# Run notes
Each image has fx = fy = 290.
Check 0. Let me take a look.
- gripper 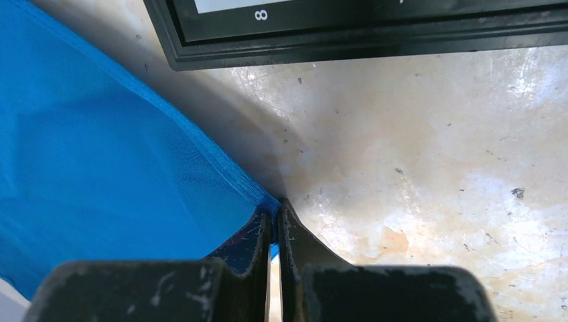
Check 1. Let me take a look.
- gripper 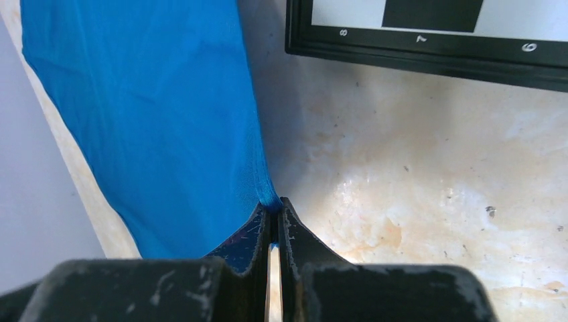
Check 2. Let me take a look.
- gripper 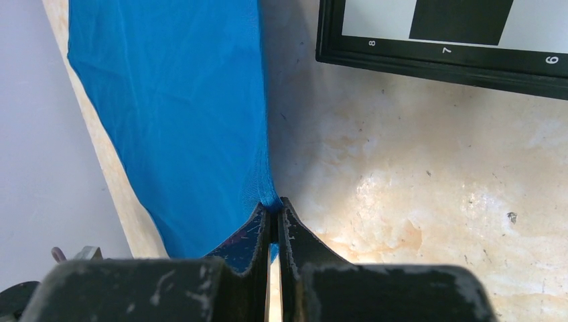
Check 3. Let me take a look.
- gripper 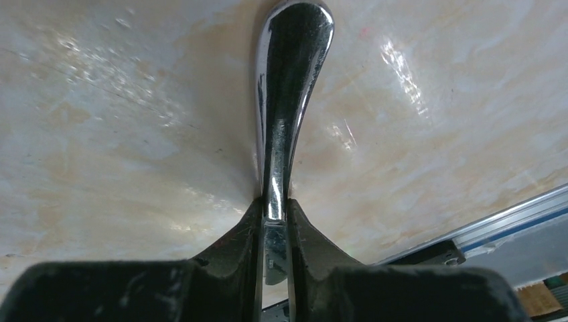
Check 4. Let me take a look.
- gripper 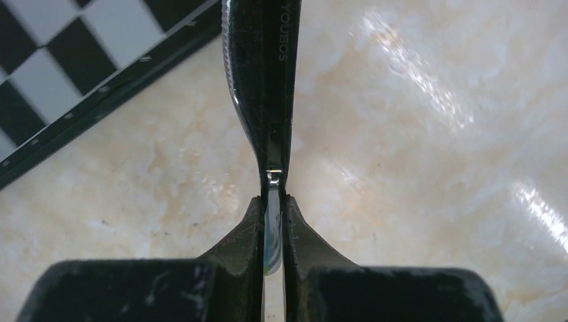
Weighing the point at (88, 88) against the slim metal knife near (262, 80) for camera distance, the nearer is the slim metal knife near (262, 80).
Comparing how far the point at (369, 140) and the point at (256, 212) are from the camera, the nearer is the point at (256, 212).
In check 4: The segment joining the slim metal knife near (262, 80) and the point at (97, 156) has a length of 18.5 centimeters.
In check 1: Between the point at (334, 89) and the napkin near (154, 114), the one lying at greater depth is the napkin near (154, 114).
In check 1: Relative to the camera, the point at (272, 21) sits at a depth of 18.2 centimeters.
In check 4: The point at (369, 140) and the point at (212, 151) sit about 10.8 centimeters from each other.
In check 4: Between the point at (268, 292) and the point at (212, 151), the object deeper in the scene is the point at (268, 292).
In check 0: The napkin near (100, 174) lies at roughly 17.2 centimeters from the camera.
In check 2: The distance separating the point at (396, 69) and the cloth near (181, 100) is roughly 25.4 centimeters.
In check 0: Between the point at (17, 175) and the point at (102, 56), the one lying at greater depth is the point at (17, 175).
